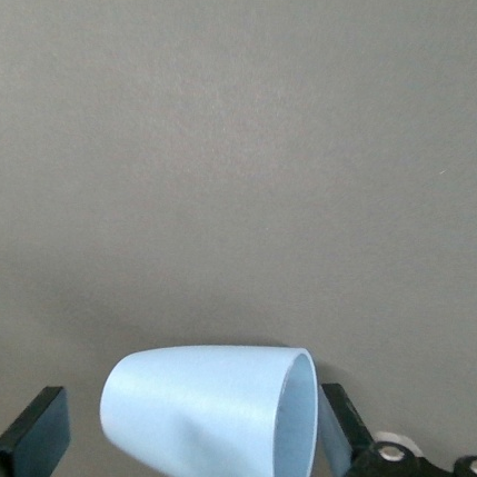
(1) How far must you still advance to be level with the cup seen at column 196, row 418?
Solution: 36 mm
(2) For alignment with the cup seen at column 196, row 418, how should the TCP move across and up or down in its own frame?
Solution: Left: 2 mm and down: 20 mm
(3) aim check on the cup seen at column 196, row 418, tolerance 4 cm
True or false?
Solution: True
